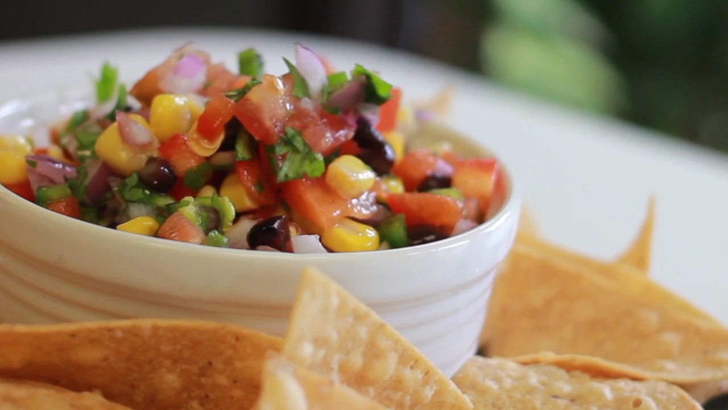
Ranking the tortilla chip at pixel x=641, y=243 and the chopped cilantro at pixel x=295, y=158 by depth, the farther comes out as the tortilla chip.
The distance from the diced tomato at pixel x=426, y=209 to the tortilla chip at pixel x=641, y=243 is 3 inches.
